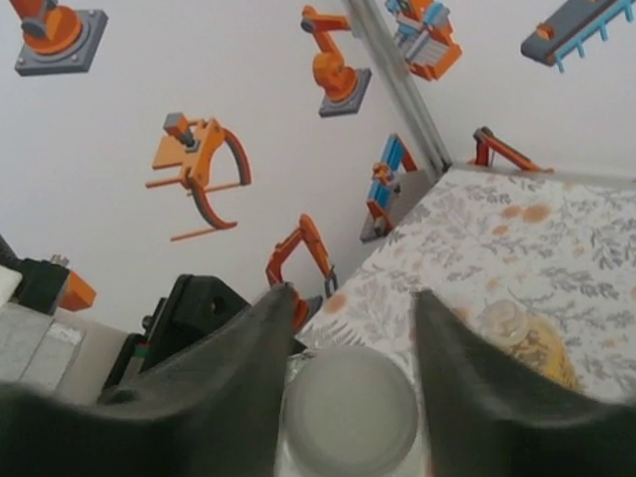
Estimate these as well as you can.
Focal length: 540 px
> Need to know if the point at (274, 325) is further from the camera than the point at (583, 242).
no
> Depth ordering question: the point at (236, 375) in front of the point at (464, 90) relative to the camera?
yes
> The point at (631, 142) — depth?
691 mm
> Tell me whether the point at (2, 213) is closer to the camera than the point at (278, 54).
yes
